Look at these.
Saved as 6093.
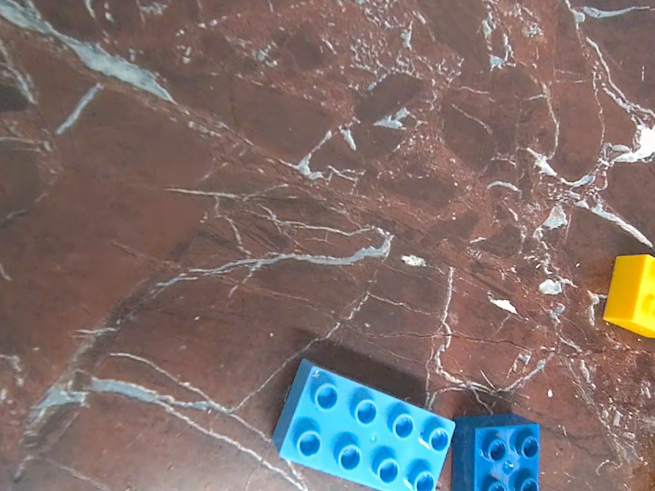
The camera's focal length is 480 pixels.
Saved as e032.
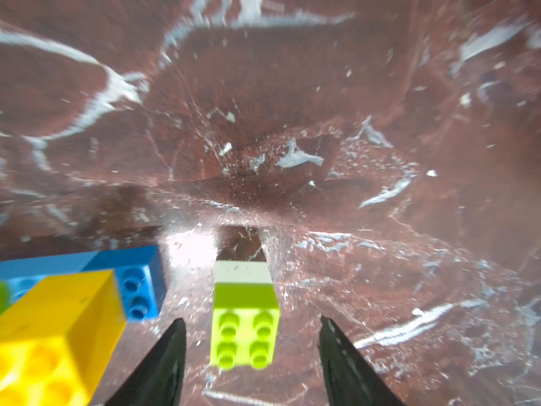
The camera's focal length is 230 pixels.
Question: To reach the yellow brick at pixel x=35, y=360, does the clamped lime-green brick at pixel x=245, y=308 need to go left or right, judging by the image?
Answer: left

